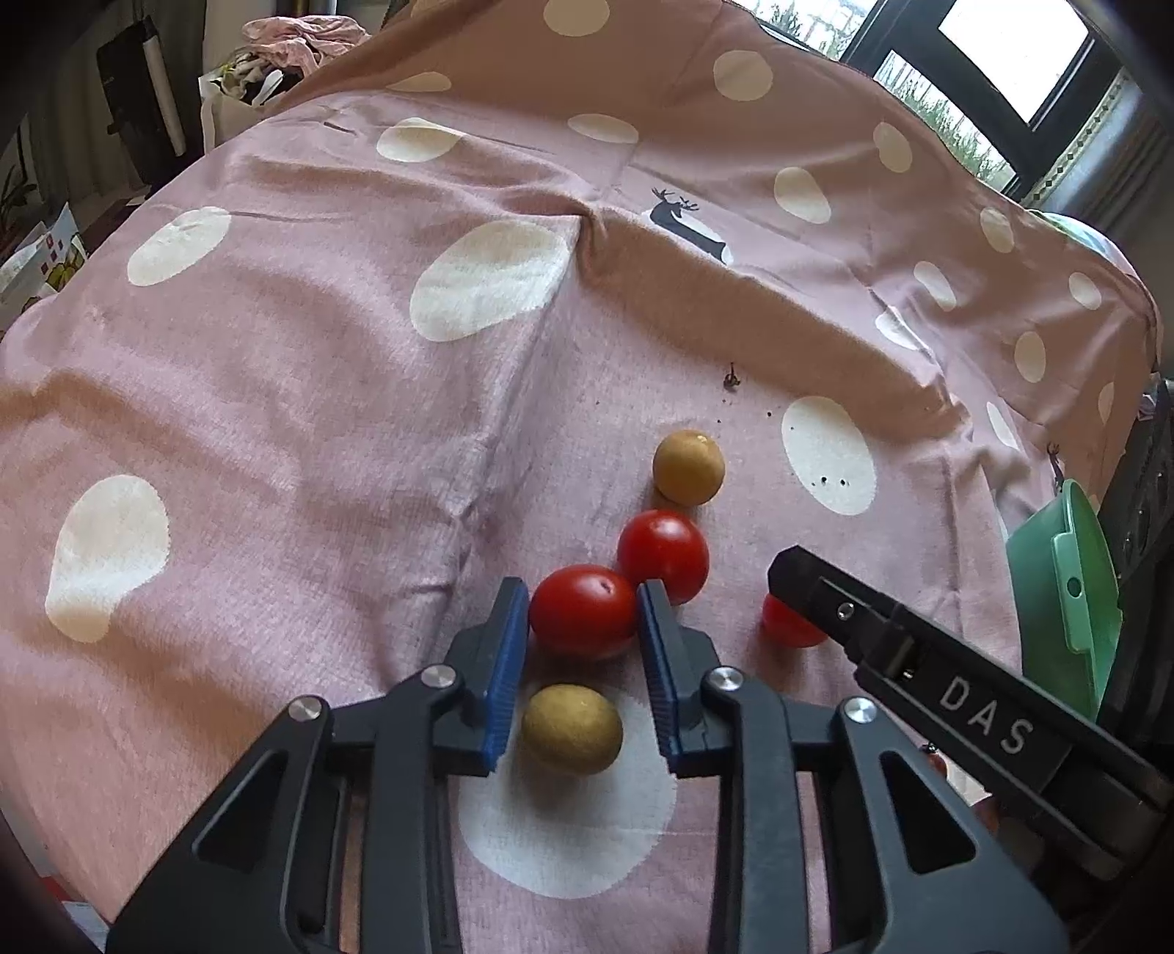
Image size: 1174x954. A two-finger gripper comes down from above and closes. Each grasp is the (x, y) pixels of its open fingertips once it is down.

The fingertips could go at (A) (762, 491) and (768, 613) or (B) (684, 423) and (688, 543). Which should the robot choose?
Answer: B

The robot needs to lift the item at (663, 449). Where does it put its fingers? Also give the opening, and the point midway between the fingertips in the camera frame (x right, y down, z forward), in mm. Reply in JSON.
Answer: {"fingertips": [[635, 430], [724, 526]], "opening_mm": 49, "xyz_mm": [34, -1, 164]}

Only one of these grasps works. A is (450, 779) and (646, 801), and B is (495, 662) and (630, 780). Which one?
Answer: B

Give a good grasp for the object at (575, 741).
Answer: [[539, 798], [587, 652]]

